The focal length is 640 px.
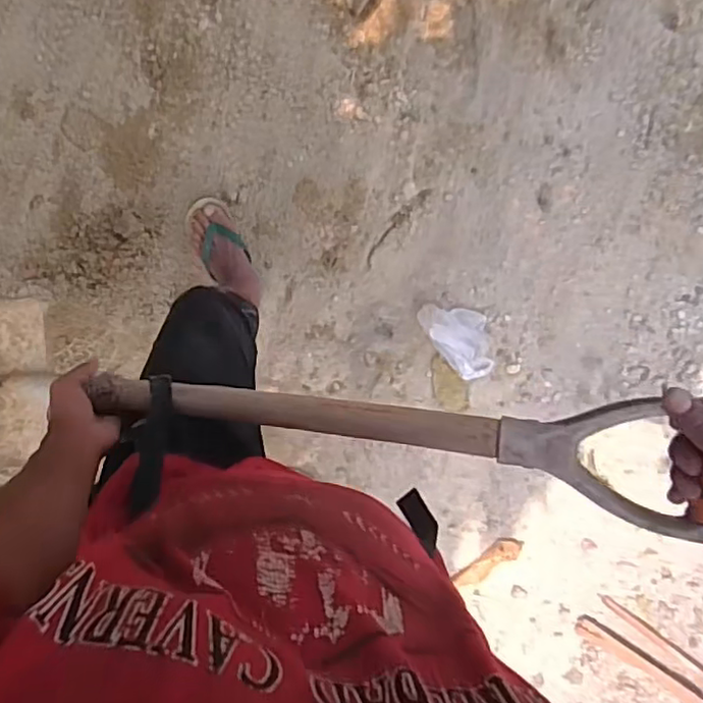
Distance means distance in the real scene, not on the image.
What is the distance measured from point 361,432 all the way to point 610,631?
1145 mm

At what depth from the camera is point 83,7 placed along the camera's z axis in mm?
1230

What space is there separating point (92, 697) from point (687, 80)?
5.545 ft

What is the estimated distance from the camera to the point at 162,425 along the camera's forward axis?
0.639 meters

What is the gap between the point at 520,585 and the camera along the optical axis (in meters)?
1.525

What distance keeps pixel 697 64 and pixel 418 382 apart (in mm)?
924

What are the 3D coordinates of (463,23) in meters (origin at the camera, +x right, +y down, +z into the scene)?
(0.224, -0.722, 1.413)

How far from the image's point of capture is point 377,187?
4.706ft

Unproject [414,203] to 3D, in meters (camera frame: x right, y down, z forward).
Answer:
(0.119, -0.339, 1.455)

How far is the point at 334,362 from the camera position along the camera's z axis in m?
1.424

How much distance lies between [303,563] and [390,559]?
69mm

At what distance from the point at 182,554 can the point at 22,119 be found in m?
1.185

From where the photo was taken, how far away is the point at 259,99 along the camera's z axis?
1305 mm

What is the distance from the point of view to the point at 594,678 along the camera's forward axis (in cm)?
154.7

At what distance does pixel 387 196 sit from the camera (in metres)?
1.440

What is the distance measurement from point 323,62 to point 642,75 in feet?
2.319

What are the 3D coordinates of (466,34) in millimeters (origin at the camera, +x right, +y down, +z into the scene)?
(231, -703, 1422)

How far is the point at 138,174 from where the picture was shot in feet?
4.144
